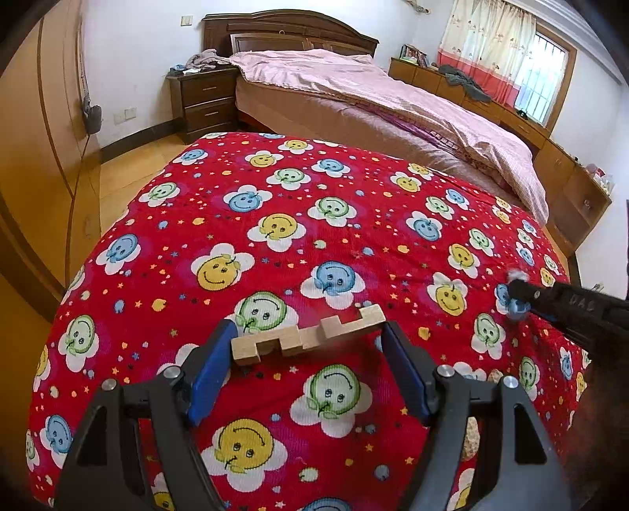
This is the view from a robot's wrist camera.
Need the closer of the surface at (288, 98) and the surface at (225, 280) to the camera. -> The surface at (225, 280).
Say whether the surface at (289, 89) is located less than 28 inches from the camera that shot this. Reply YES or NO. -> NO.
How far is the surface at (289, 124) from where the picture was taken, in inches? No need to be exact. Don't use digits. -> Forty-five inches.
